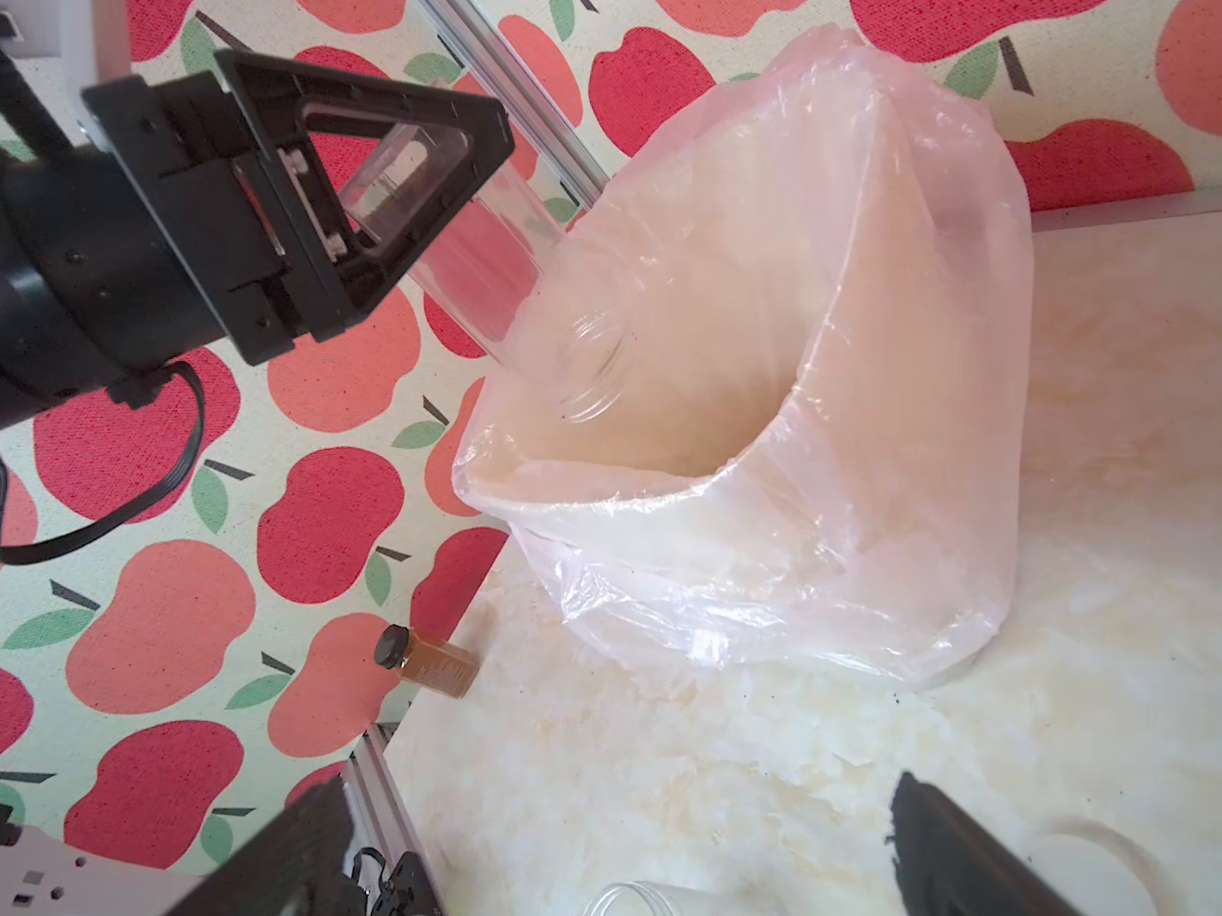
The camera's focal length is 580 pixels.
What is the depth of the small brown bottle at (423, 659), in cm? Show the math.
Actual size ~ 11.2 cm
Edges: (378, 642), (472, 678)
Size in pixels = sqrt((472 - 378)**2 + (678 - 642)**2) = 101 px
Distance from the camera = focal length * actual size / size in pixels = 580 * 11.2 / 101 = 64.3 cm
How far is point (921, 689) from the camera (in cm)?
35.8
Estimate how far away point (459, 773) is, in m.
0.608
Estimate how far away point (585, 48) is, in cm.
61.2
